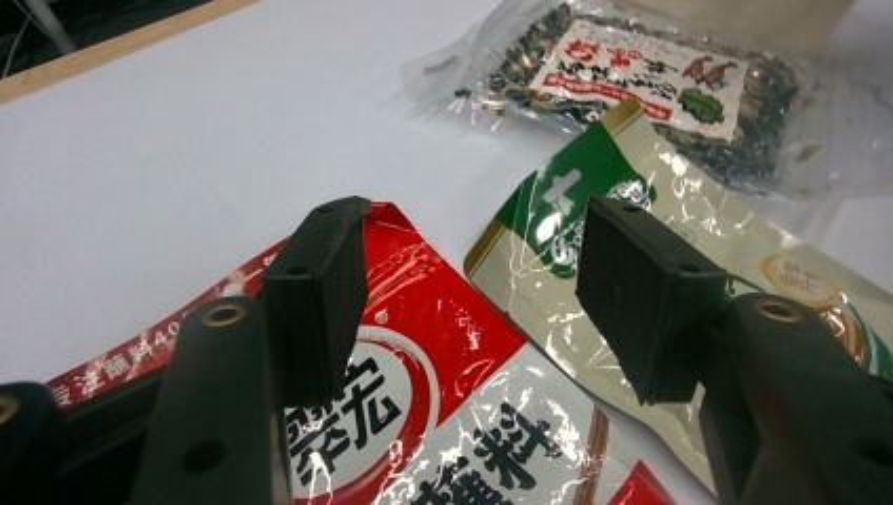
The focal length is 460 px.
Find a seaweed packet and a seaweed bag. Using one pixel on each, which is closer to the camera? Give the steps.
Seaweed packet: at (557, 57), depth ~ 30.2 cm
Seaweed bag: at (618, 163), depth ~ 22.6 cm
Comparison: 22.6 < 30.2
Closer: seaweed bag
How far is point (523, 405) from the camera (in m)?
0.173
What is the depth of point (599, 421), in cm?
16.8
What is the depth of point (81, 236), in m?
0.229
